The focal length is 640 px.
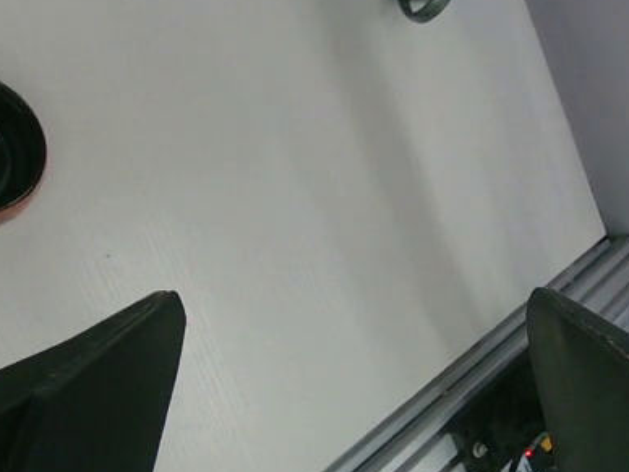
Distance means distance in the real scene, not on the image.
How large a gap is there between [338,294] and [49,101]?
9.79 inches

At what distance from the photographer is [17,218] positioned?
0.380 meters

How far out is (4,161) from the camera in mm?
367

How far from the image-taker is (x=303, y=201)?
49.7 cm

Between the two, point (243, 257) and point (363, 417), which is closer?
point (243, 257)

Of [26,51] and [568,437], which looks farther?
[26,51]

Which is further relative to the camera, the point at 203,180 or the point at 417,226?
the point at 417,226

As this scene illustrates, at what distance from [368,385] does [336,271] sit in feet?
0.314

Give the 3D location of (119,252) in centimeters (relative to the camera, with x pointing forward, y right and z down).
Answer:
(41.2, -12.5, 1.0)

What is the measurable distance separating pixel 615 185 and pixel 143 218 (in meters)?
0.610

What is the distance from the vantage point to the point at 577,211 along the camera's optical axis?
716mm

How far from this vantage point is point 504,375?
590 millimetres

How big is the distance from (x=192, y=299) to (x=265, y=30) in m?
0.217

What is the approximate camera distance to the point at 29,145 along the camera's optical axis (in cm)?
34.8

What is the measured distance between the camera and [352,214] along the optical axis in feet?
1.715

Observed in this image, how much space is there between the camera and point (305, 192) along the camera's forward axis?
0.500m

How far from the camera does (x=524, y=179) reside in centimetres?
66.4

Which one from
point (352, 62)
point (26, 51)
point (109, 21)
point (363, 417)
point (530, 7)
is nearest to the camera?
point (26, 51)

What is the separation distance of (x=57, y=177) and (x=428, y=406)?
0.350 m

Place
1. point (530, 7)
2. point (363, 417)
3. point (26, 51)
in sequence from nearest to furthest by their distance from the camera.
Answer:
point (26, 51)
point (363, 417)
point (530, 7)

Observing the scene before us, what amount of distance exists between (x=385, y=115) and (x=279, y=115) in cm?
11.1

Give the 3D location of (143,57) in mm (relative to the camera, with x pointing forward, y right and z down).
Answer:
(437, -117, -122)

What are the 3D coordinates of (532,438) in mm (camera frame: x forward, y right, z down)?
(593, 207, 193)
